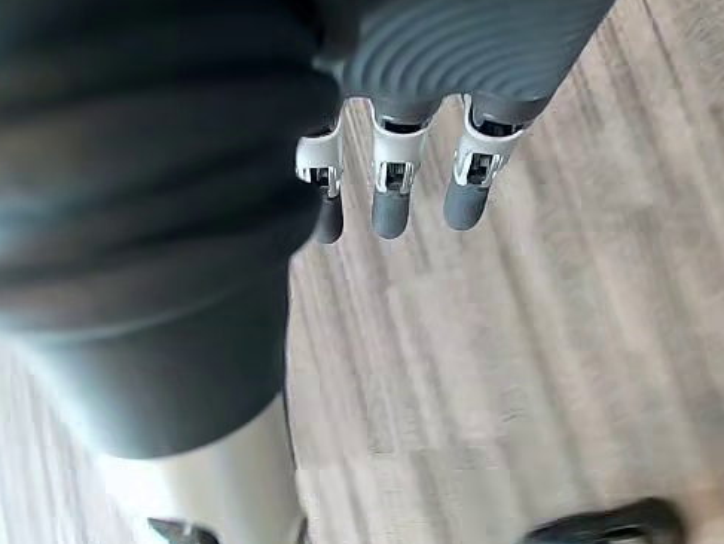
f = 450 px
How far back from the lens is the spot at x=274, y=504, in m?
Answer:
Looks like 0.066m.
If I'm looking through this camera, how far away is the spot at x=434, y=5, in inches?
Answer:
2.6in.
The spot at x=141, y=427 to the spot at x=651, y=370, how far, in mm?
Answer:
Estimated: 596mm.
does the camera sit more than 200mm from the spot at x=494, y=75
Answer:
nope
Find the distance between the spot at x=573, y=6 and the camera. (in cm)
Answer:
I'd estimate 7.3cm.
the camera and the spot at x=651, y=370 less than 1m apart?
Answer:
yep
